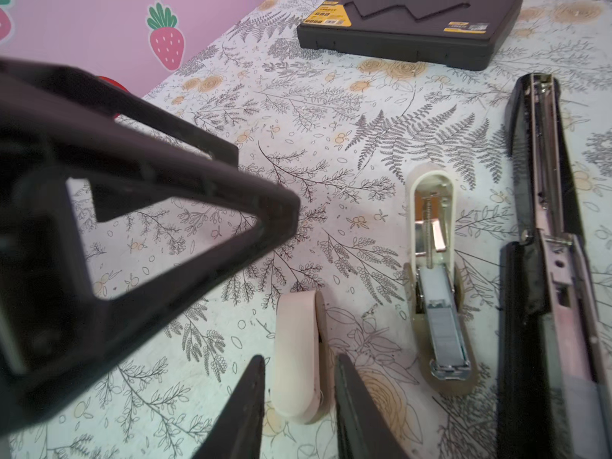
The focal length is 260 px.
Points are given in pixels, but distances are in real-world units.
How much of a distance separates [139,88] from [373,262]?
53.0 centimetres

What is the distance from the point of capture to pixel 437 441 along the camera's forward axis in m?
0.133

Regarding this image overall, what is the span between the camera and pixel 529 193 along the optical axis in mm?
161

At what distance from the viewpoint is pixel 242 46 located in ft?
1.399

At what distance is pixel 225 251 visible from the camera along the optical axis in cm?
8.0

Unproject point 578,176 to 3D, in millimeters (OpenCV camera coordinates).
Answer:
(190, -35, 184)

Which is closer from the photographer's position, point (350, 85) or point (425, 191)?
point (425, 191)

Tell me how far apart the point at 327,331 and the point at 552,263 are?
4.92 inches

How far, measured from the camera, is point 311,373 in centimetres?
12.6

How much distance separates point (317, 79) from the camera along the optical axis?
0.323m

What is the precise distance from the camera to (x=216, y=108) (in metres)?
0.346

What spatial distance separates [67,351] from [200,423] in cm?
13.9

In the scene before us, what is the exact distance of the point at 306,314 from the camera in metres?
0.146

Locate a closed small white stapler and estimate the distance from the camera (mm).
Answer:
(300, 358), 131 mm

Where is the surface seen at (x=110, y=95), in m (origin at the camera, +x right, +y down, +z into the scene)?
(-0.088, -0.056, 0.111)

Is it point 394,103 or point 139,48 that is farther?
point 139,48

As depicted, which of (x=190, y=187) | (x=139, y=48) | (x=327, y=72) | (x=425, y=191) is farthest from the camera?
(x=139, y=48)
